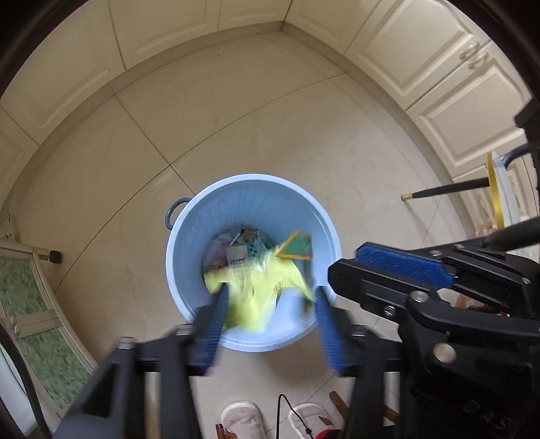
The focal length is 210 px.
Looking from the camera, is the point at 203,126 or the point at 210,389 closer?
the point at 210,389

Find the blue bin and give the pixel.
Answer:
(253, 203)

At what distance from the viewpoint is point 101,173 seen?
1.723 feet

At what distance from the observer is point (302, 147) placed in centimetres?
68.3

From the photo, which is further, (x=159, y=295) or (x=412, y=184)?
(x=412, y=184)

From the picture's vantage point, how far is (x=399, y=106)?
0.821 meters

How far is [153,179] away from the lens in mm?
568

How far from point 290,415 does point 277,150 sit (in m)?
0.893

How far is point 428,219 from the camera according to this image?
0.779 m

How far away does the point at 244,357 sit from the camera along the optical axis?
54.5 centimetres

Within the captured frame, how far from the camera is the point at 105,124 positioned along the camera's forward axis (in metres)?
0.543

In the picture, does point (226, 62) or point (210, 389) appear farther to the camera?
point (226, 62)

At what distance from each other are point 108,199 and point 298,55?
42.11 inches

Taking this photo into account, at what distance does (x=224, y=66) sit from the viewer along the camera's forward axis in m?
0.682

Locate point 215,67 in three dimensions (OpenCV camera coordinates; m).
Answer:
(-0.232, -0.724, 0.672)

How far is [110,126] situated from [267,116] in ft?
1.967

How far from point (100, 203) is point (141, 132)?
0.909 feet

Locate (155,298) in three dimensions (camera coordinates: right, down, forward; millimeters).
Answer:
(-320, 166, 521)
